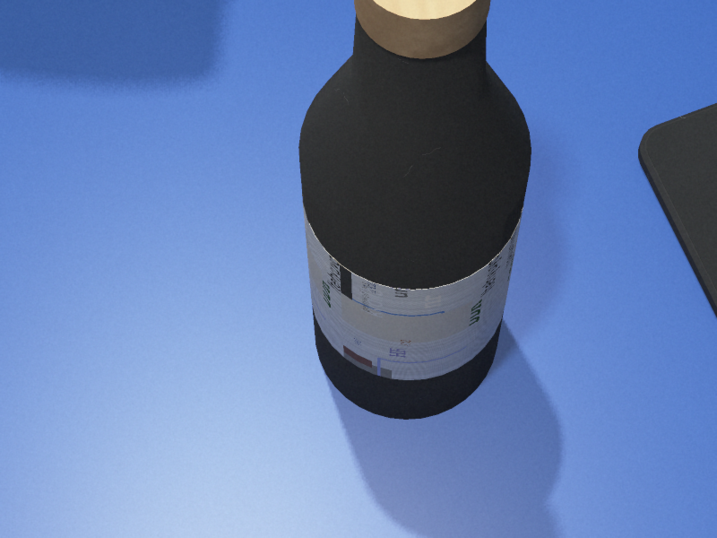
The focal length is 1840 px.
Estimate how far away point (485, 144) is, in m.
0.444
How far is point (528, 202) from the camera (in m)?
0.619
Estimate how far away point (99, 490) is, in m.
0.583
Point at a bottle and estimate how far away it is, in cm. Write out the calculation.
Position in the image: (412, 207)
Endpoints: (303, 209), (522, 209)
Size in the image = 522 - 303 = 219 px
Real size: about 5.7 cm
Depth = focal length * real size / size in the image = 1840 * 5.7 / 219 = 47.9 cm
